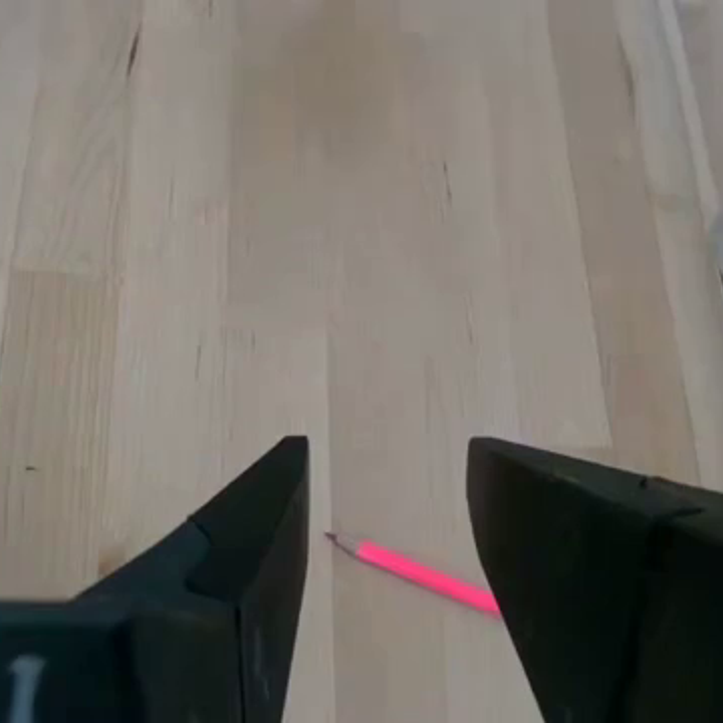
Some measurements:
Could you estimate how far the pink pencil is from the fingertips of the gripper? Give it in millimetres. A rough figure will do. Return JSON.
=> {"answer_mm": 184}
